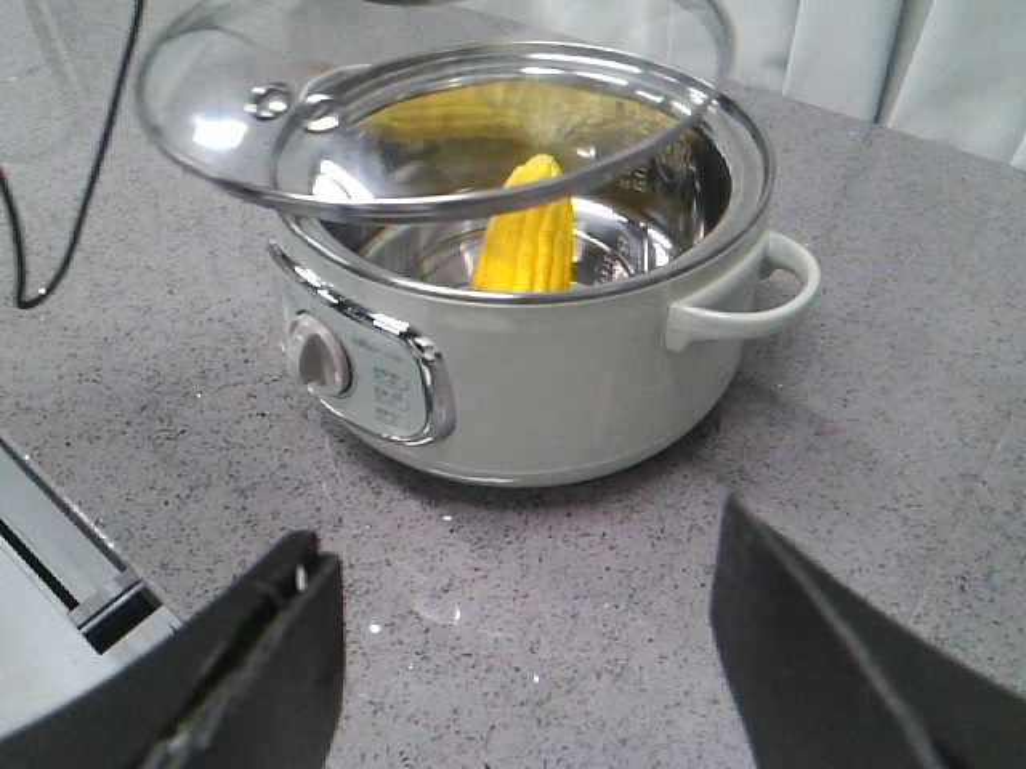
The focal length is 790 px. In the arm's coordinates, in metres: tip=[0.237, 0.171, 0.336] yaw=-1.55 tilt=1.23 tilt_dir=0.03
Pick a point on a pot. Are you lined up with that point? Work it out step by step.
Pot: at (545, 385)
Going straight down, the gripper lands: below the image
Gap right in the image ≈ 0.009 m
Gap up in the image ≈ 0.174 m
Image right, in the arm's axes = (cos(yaw), sin(yaw)) = (cos(-1.55), sin(-1.55)) = (0.021, -1.000)
Image up, in the arm's axes = (-sin(yaw), cos(yaw)) = (1.000, 0.021)
Move = gap right × image right + gap up × image up = 0.009 × (0.021, -1.000) + 0.174 × (1.000, 0.021) = (0.174, -0.005) m
New position = tip + move = (0.237, 0.171) + (0.174, -0.005) = (0.411, 0.166) m
Distance to move = √(0.174² + (-0.005)²) = 0.174 m
Lined up (within 0.02 m)? 0.174 ≥ 0.02, so no
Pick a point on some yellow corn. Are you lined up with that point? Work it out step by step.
Yellow corn: at (526, 242)
Going straight down, the gripper lands: below the image
Gap right in the image ≈ 0.003 m
Gap up in the image ≈ 0.270 m
Image right, in the arm's axes = (cos(yaw), sin(yaw)) = (cos(-1.55), sin(-1.55)) = (0.021, -1.000)
Image up, in the arm's axes = (-sin(yaw), cos(yaw)) = (1.000, 0.021)
Move = gap right × image right + gap up × image up = 0.003 × (0.021, -1.000) + 0.270 × (1.000, 0.021) = (0.270, 0.003) m
New position = tip + move = (0.237, 0.171) + (0.270, 0.003) = (0.507, 0.174) m
Distance to move = √(0.270² + 0.003²) = 0.270 m
Lined up (within 0.02 m)? 0.270 ≥ 0.02, so no
